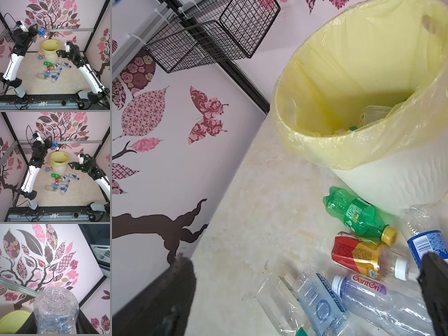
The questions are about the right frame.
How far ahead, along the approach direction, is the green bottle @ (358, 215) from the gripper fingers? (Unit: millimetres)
274mm ahead.
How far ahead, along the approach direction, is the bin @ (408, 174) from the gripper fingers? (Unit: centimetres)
The bin @ (408, 174): 21.1cm.
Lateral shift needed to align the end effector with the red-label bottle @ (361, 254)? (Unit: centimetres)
About 10.1cm to the right, I think.
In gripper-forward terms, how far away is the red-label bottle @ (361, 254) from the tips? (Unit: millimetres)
Still 216mm.
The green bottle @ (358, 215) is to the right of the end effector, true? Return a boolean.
True
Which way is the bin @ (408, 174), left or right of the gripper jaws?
Right, judging by the image.
